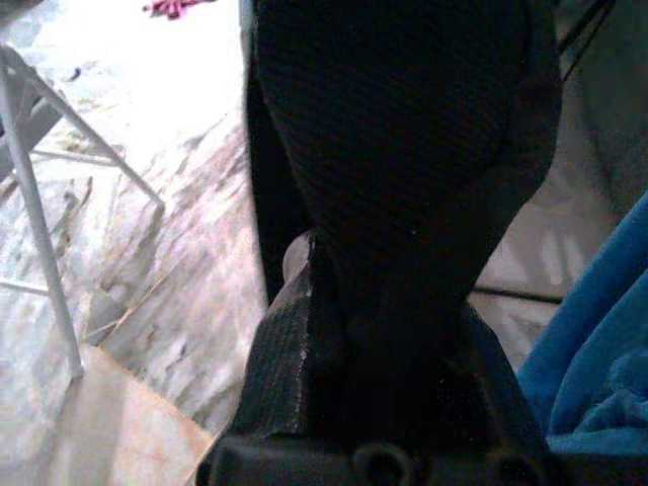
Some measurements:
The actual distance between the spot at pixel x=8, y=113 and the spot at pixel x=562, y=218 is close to 1.07 metres.
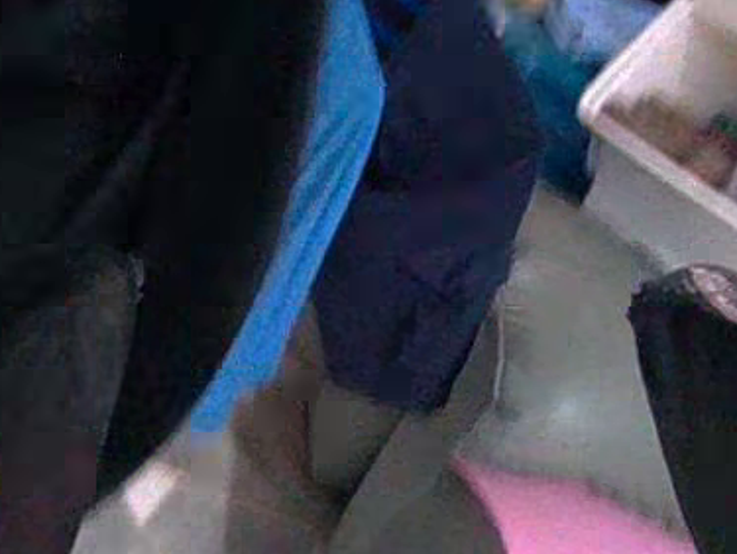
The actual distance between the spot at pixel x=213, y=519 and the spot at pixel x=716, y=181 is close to 0.75 metres.
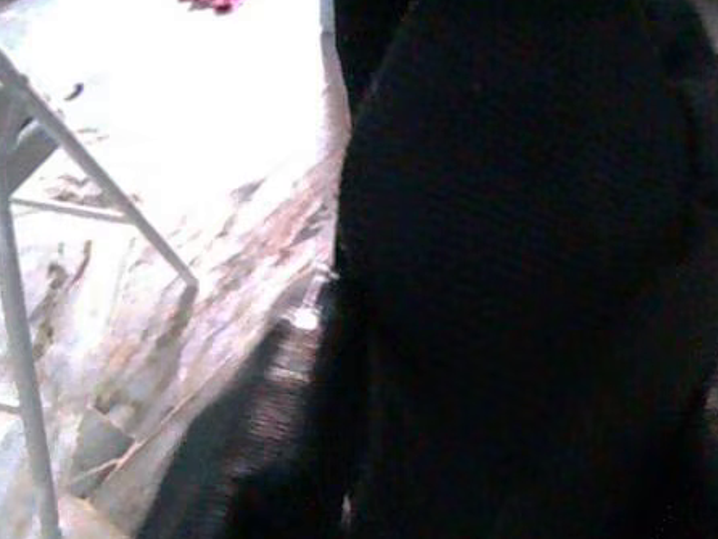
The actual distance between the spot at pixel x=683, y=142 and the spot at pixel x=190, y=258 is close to 1.08 metres.
